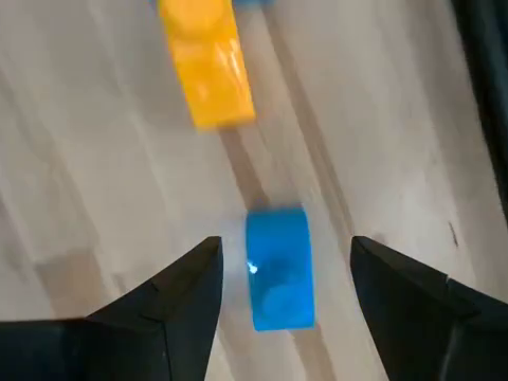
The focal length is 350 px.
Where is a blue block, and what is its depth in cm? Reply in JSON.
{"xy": [279, 264], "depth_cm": 16.4}
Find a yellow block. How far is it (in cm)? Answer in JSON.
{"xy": [209, 61], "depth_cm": 15.5}
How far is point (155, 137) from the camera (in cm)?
19.6
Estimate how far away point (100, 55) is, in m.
0.191
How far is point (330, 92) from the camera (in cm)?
19.2
